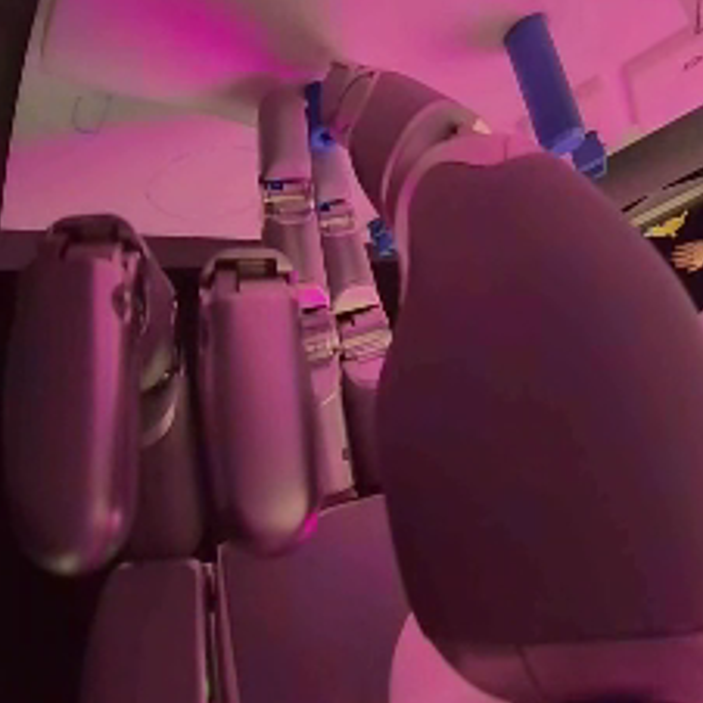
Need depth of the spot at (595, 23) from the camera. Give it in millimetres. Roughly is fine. approximately 130mm
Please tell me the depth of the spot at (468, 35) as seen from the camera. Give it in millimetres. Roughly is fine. approximately 127mm
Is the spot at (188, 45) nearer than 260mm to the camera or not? yes
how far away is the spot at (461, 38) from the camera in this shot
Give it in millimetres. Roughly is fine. approximately 128mm
